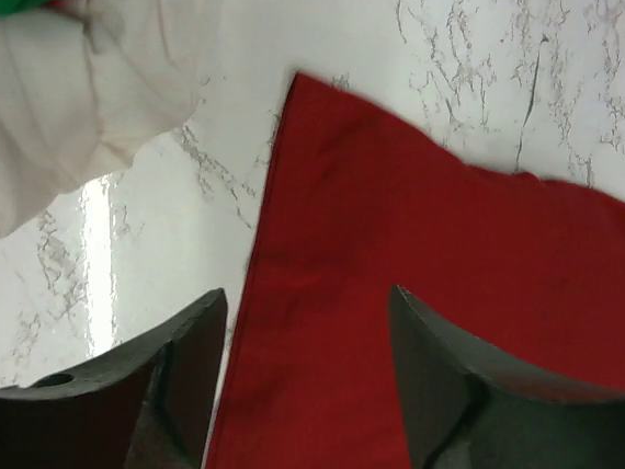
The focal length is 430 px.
| the surface at 579,151 camera depth (cm) | 35.1 |
| the surface at 282,218 ↔ the surface at 147,181 distance (cm) | 8.7 |
| distance from camera to the surface at 549,349 (cm) | 37.5 |
| extra depth of the surface at 147,181 over the surface at 186,59 (cm) | 9.2 |
| depth to the surface at 385,119 (cm) | 28.9 |
| lens-to-surface at 282,218 distance (cm) | 28.5 |
| the surface at 576,263 z distance from camera (cm) | 36.4 |
